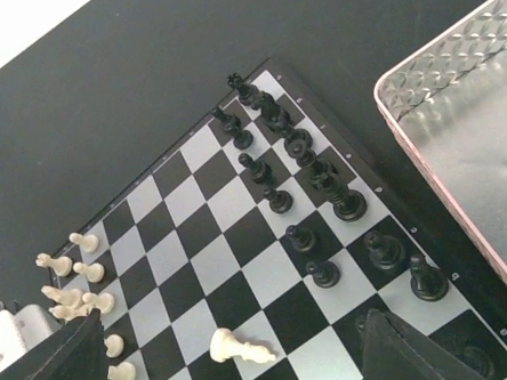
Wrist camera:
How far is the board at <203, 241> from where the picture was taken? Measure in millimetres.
319
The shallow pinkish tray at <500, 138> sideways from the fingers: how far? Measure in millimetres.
right: 149
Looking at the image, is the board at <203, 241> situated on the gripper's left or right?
left
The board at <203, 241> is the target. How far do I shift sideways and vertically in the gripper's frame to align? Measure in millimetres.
left: 19, down: 104
